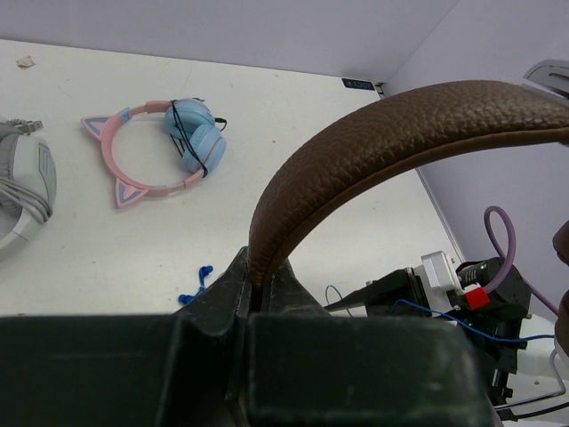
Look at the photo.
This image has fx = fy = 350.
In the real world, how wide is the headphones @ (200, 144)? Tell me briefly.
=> Looks like 20.0 centimeters.
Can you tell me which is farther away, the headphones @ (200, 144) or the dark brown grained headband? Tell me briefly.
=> Probably the headphones.
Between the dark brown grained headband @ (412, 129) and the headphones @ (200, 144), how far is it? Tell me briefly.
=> Best guess: 54.1 centimeters.
